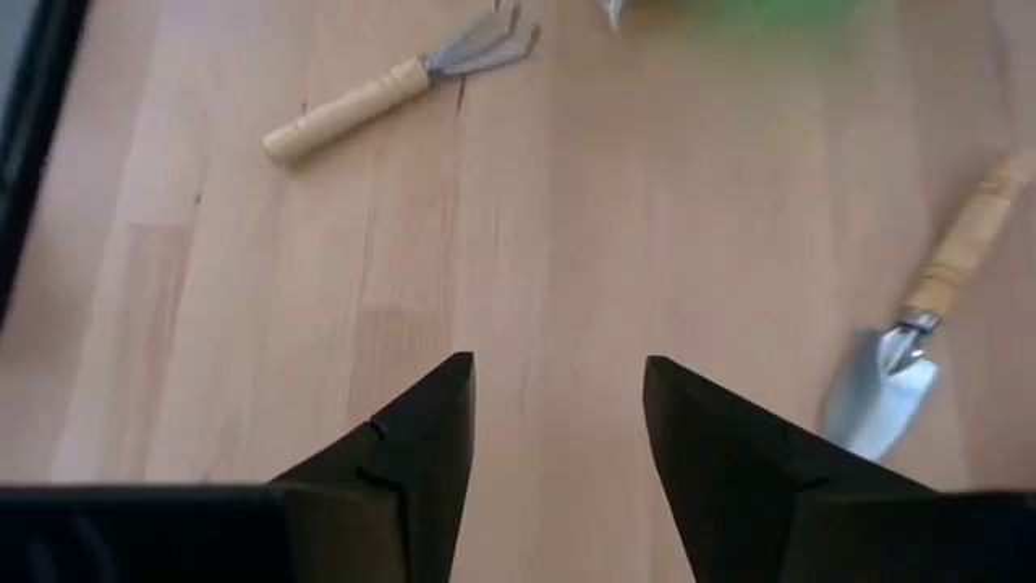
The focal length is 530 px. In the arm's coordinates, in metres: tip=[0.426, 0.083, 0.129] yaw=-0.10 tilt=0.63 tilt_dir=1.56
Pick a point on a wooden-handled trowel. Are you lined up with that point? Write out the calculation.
Wooden-handled trowel: pixel (883, 382)
Going straight down, the gripper lands at: (558, 409)
Error right in the image ≈ 0.150 m
Error up in the image ≈ 0.011 m
Image right, in the arm's axes = (cos(yaw), sin(yaw)) = (cos(-0.10), sin(-0.10)) = (0.995, -0.100)
Image up, in the arm's axes = (-sin(yaw), cos(yaw)) = (0.100, 0.995)
Move = error right · image right + error up · image up = 0.150 · (0.995, -0.100) + 0.011 · (0.100, 0.995) = (0.150, -0.004) m
Target = tip + move = (0.426, 0.083) + (0.150, -0.004) = (0.576, 0.079) m
Distance to move = √(0.150² + (-0.004)²) = 0.150 m
Lined up (within 0.02 m)? 0.150 ≥ 0.02, so no
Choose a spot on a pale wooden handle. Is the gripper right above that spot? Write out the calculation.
Pale wooden handle: pixel (293, 140)
Going straight down, the gripper lands at: (558, 409)
Error right in the image ≈ -0.132 m
Error up in the image ≈ 0.134 m
Image right, in the arm's axes = (cos(yaw), sin(yaw)) = (cos(-0.10), sin(-0.10)) = (0.995, -0.100)
Image up, in the arm's axes = (-sin(yaw), cos(yaw)) = (0.100, 0.995)
Move = error right · image right + error up · image up = -0.132 · (0.995, -0.100) + 0.134 · (0.100, 0.995) = (-0.118, 0.147) m
Target = tip + move = (0.426, 0.083) + (-0.118, 0.147) = (0.308, 0.230) m
Distance to move = √((-0.118)² + 0.147²) = 0.189 m
Lined up (within 0.02 m)? 0.189 ≥ 0.02, so no
